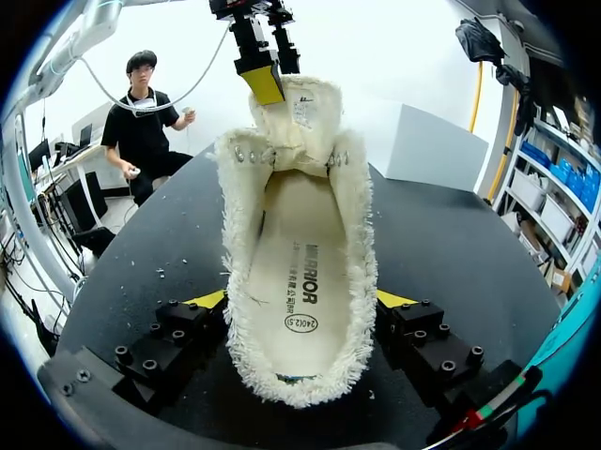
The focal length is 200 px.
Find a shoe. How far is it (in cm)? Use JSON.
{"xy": [295, 182], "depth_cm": 18.3}
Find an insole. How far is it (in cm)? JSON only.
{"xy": [297, 280], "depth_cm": 11.8}
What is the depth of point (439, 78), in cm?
101.1
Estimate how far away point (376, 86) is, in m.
1.168
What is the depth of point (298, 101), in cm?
15.0
